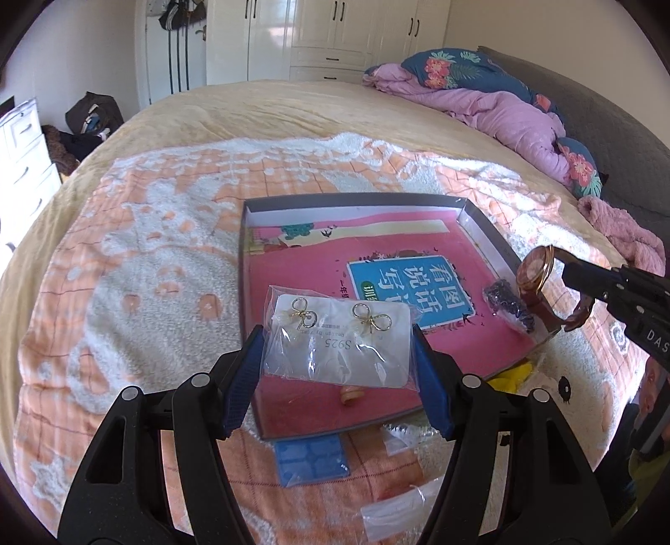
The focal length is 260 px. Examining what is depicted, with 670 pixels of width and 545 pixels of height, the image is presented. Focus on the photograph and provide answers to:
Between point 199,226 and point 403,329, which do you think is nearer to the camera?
point 403,329

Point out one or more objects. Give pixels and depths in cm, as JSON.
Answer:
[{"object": "peach blanket", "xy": [126, 252], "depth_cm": 23.1}, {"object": "shallow grey cardboard tray", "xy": [356, 199], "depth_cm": 29.4}]

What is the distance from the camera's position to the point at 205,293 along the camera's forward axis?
215 mm

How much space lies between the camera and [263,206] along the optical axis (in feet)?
0.87

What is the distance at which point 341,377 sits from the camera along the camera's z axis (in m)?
0.10

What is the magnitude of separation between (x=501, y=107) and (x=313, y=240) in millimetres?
1144

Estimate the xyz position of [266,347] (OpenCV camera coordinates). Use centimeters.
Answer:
(-3.0, 3.4, 10.5)

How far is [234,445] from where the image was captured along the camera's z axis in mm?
136

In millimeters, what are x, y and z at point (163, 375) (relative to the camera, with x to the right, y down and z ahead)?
(-134, 84, 156)

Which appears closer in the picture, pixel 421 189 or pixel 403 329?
pixel 403 329

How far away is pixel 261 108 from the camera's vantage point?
2.202ft

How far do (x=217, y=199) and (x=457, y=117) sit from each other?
1.25 metres

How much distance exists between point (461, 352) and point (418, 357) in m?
0.14

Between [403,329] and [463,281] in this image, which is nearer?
[403,329]

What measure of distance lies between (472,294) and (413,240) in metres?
0.10

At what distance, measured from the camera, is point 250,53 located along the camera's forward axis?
64.77 inches

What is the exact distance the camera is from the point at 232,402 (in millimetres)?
71

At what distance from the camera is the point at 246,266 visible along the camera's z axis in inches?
8.81
